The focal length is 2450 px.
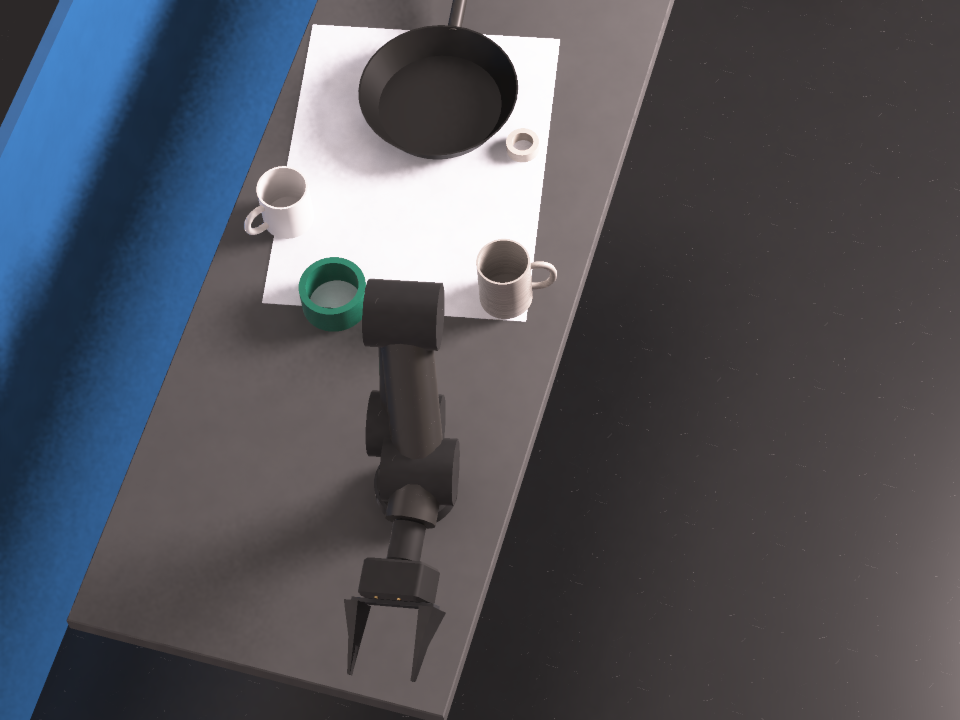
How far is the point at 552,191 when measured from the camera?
361.0cm

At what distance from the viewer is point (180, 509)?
3.38 metres

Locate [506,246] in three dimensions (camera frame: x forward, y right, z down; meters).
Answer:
(3.473, 0.038, -0.161)

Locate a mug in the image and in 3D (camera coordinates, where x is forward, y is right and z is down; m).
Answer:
(508, 278), at (3.534, 0.041, -0.118)

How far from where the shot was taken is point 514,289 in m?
3.44

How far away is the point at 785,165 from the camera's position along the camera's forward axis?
4.64 m

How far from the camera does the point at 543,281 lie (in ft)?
11.48

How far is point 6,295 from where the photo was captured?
11.931 feet

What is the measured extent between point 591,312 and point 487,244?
1.07 meters

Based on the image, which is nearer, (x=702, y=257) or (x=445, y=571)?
(x=445, y=571)

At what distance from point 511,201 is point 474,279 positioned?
14.4cm

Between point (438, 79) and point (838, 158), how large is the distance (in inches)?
46.78

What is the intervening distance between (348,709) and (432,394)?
3.806 feet

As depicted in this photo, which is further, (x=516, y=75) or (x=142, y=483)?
(x=516, y=75)

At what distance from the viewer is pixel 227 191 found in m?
4.58

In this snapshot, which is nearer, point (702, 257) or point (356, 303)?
point (356, 303)

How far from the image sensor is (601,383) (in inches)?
174.31

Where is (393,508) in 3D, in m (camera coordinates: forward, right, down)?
(3.144, -0.111, 0.191)
